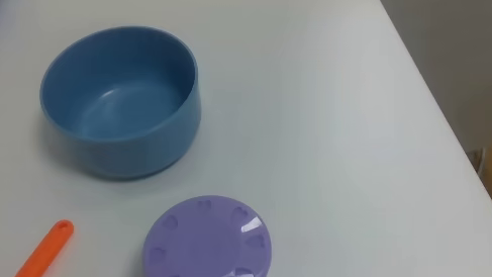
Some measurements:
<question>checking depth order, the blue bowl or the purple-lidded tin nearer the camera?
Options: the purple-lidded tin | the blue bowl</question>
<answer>the purple-lidded tin</answer>
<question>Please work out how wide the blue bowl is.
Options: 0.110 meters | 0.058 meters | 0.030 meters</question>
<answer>0.110 meters</answer>
